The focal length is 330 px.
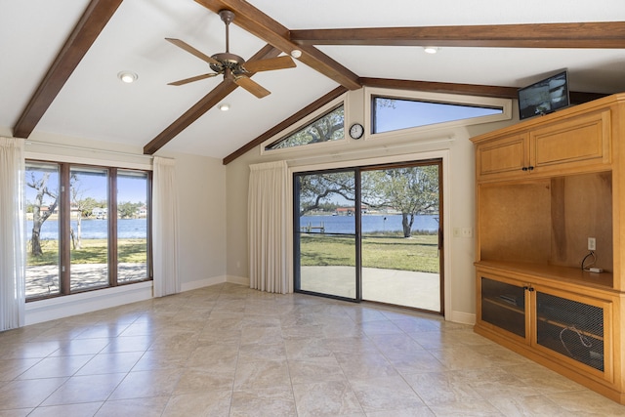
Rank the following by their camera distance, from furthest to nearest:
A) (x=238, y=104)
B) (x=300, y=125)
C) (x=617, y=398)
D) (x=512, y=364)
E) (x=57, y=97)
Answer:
(x=300, y=125) → (x=238, y=104) → (x=57, y=97) → (x=512, y=364) → (x=617, y=398)

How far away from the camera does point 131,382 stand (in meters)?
2.64

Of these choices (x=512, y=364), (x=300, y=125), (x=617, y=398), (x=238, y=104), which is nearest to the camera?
(x=617, y=398)

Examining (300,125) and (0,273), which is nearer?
(0,273)

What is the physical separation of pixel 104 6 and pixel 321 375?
3401mm

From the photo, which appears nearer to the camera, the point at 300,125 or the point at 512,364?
the point at 512,364

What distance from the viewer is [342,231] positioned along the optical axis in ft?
16.5

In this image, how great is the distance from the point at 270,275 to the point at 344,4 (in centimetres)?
415

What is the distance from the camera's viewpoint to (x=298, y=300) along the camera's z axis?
5035 millimetres

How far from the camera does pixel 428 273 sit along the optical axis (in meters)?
4.40

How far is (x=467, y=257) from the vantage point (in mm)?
3898

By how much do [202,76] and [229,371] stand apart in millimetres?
2552

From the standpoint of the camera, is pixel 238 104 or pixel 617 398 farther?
pixel 238 104

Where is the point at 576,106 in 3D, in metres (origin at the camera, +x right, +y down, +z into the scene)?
(2.11, -0.81, 2.60)

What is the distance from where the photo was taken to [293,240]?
18.1 feet

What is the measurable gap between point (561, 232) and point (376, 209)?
2.16 metres

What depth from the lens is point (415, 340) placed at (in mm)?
3432

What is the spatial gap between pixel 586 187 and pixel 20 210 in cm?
611

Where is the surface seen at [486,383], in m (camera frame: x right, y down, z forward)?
(1.38, 1.38, 2.57)

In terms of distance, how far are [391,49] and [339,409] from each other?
326cm

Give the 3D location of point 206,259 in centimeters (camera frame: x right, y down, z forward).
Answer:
(-197, 94, 604)

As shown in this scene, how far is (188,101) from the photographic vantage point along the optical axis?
423cm

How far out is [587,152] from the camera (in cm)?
258
